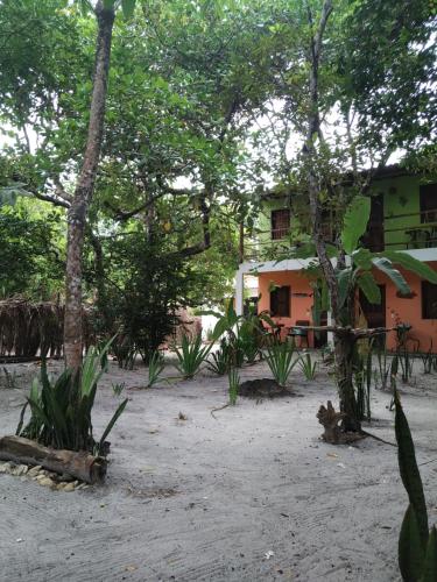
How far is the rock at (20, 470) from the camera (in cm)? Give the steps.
Edge pixels: (11, 470), (28, 470)
Physical size ≈ 12.3 cm
Size in the image = 28 − 11 = 17 px
Focal length ≈ 470 px
Distance = focal length × physical size ÷ size in the image = 470 × 12.3 ÷ 17 = 340.1 cm
